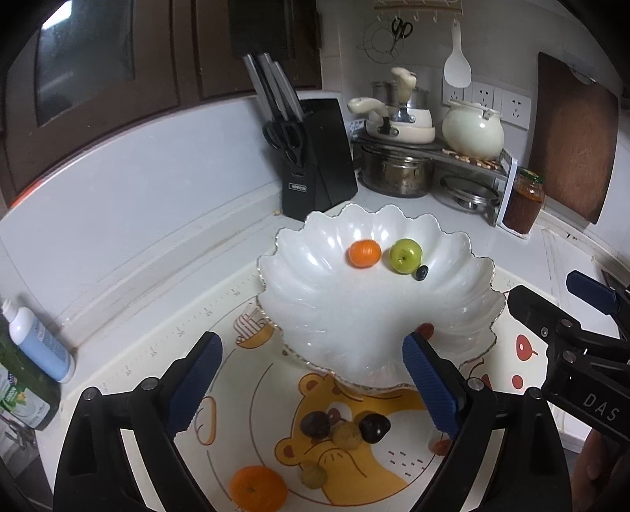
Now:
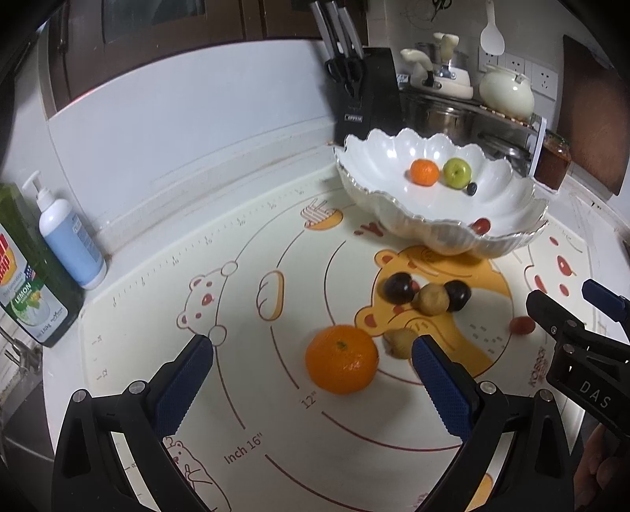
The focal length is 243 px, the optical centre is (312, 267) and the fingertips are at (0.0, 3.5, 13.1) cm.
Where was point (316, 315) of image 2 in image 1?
[242, 443]
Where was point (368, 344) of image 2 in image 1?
[277, 485]
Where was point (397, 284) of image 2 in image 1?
[311, 425]
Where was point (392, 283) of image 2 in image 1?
[307, 423]
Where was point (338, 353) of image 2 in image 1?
[249, 496]
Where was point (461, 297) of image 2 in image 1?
[377, 433]
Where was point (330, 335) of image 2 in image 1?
[242, 479]
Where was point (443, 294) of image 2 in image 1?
[354, 437]
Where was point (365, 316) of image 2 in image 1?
[284, 447]
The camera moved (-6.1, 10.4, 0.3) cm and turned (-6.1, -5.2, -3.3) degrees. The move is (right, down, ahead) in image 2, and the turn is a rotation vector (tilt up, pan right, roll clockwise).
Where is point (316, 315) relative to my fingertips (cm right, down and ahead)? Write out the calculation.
Same point in image 1: (242, 443)
Lens distortion: too large to triangulate
Depth ≈ 19.8 cm
Right of the camera = (x - centre x) * depth / focal length = (316 - 312) * 19.8 / 243 = 0.3 cm
Down from the camera = (y - centre y) * depth / focal length = (315 - 267) * 19.8 / 243 = 3.9 cm
From the fingertips = (right, down, depth) - fingertips = (0.3, 3.9, 19.8) - (0.0, 3.5, 13.1) = (0.3, 0.4, 6.7) cm
If I closed now, would that point be between the fingertips? no
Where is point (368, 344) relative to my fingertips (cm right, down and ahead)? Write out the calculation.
Same point in image 1: (277, 485)
Lens distortion: too large to triangulate
Depth ≈ 14.2 cm
Right of the camera ≈ 3.5 cm
Down from the camera ≈ 4.7 cm
From the fingertips = (right, down, depth) - fingertips = (3.5, 4.7, 14.2) - (0.0, 3.5, 13.1) = (3.5, 1.2, 1.1) cm
If I closed now, would that point be between the fingertips? maybe
